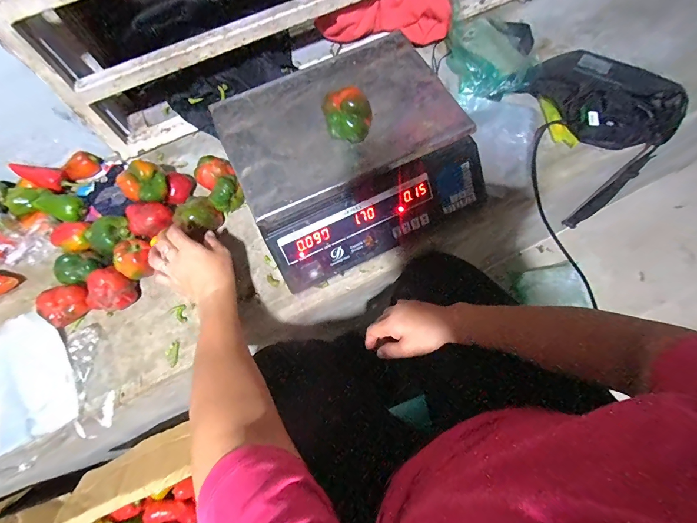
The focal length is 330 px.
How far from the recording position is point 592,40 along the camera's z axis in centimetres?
67.6

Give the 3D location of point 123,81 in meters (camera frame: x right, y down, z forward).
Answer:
(-0.342, -0.274, 0.508)

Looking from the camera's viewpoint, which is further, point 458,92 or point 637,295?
point 637,295

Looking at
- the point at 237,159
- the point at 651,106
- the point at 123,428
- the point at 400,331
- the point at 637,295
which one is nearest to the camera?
the point at 400,331

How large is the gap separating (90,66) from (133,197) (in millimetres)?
237

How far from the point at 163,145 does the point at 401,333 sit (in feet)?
1.809

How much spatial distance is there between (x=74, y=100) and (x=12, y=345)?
0.372 m

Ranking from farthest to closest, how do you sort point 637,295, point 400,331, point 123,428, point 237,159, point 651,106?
point 637,295 → point 123,428 → point 651,106 → point 237,159 → point 400,331

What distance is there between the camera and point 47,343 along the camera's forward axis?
0.488 metres

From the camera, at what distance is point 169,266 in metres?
0.447

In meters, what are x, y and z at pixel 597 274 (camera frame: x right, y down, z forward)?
(0.749, 0.038, 1.003)

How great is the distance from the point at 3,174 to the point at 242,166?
1.467ft

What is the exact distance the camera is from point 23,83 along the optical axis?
19.12 inches

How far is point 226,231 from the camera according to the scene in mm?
560

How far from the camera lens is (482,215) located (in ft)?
1.794

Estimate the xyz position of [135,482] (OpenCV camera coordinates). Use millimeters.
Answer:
(-356, 368, 557)

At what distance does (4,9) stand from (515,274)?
42.49 inches

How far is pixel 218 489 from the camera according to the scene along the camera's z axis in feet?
0.759

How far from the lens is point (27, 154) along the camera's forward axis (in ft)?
1.859

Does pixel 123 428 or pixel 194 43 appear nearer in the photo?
pixel 194 43

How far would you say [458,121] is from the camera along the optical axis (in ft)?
1.531

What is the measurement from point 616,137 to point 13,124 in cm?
100.2

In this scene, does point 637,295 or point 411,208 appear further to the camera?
point 637,295
